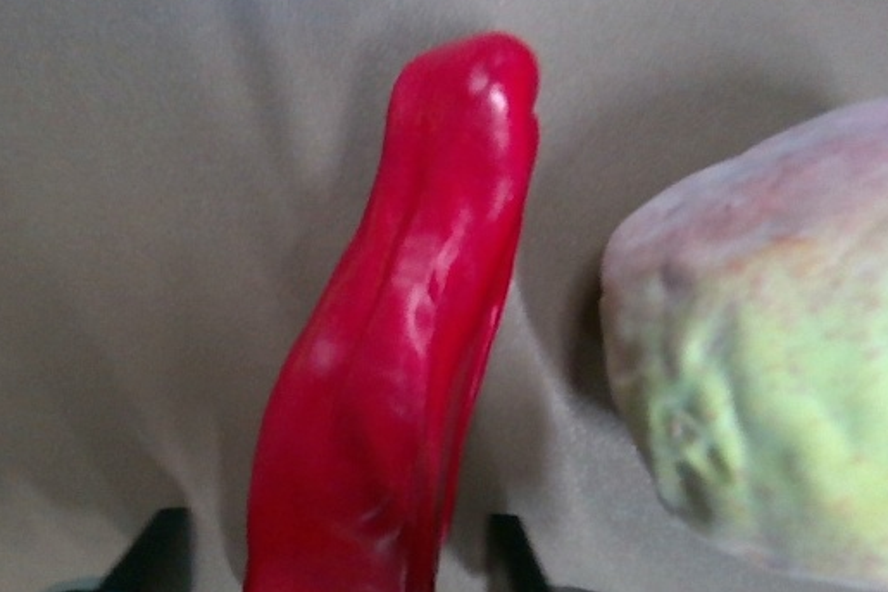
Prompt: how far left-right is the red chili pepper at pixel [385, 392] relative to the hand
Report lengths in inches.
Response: 0.4 to the right

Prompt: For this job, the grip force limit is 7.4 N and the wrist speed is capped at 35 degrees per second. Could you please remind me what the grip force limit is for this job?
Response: 7.4 N

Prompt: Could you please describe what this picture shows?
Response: A close-up view shows a glossy, elongated red pepper beside a rounded, yellow-green and pinkish object that looks like a fruit, both resting on a plain greyish-beige surface, with dark gripper tips at the bottom edge.

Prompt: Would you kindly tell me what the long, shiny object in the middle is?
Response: It looks like a red pepper.

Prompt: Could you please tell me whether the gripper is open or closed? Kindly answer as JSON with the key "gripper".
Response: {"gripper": "open"}

